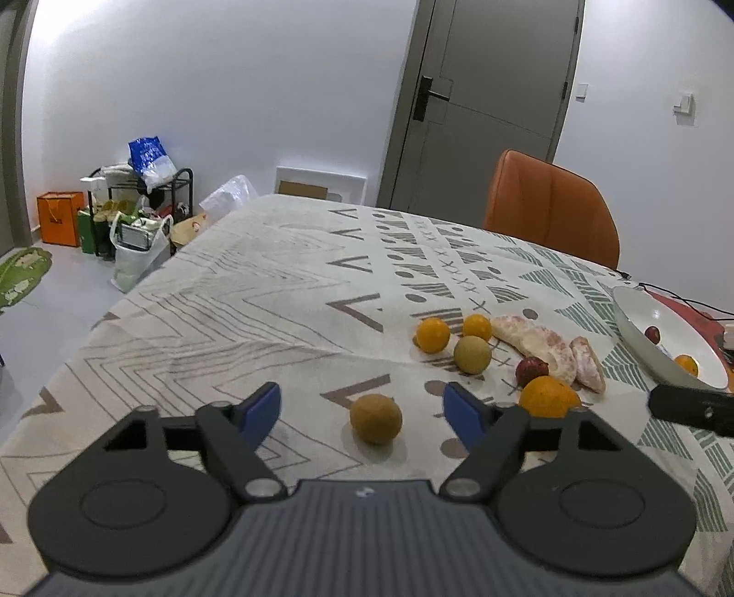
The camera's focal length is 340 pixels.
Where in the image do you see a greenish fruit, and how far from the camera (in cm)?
(471, 354), 22.4 centimetres
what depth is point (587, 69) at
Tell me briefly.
The distance from the camera to point (587, 69) is 114.0 centimetres.
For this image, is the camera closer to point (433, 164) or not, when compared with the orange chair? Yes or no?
no
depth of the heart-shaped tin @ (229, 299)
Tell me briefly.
I don't see a heart-shaped tin.
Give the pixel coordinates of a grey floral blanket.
I can't see the grey floral blanket here.
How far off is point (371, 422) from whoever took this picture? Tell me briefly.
The camera sees point (371, 422) at a depth of 16.0 centimetres.
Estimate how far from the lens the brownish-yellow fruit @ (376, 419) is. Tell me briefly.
The brownish-yellow fruit @ (376, 419) sits 16.0 centimetres from the camera.
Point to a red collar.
I can't answer that: there isn't a red collar in the photo.
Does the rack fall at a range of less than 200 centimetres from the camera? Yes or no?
yes
